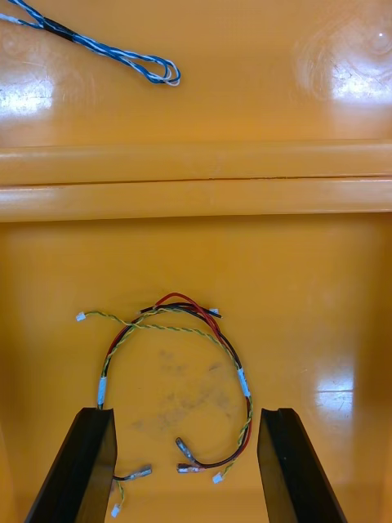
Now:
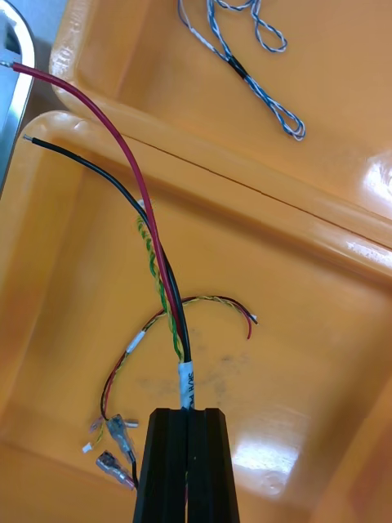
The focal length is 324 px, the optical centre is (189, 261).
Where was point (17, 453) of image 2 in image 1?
out of view
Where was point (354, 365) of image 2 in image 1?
[362, 314]
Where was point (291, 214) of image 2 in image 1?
[178, 191]
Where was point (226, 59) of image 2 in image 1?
[40, 26]
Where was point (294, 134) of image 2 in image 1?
[166, 80]
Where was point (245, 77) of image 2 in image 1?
[73, 38]
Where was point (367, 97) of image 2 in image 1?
out of view
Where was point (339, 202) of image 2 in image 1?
[232, 147]
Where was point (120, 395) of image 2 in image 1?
[121, 448]
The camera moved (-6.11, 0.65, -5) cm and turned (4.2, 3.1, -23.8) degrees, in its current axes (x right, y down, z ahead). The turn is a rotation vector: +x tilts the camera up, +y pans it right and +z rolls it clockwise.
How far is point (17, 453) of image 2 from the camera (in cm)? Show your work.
In image 1: out of view, so can't triangulate
Estimated depth: about 28.7 cm
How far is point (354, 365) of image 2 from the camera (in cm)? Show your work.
In image 1: (362, 314)
Lens distortion: small
Corrected for the turn = (362, 314) rotated by (-4.2, -3.1, 23.8) degrees = (304, 399)
Shift in x = 304 - 354 = -50 px
Pixels from centre = 304 - 189 = 115 px
Depth = (focal length * move right - pixels from centre * move ahead) / shift = (324 * (-6.11) - 115 * (-5)) / (-50) = (-1979.64 - (-575)) / (-50) = -1404.64 / (-50) = 28.1 cm
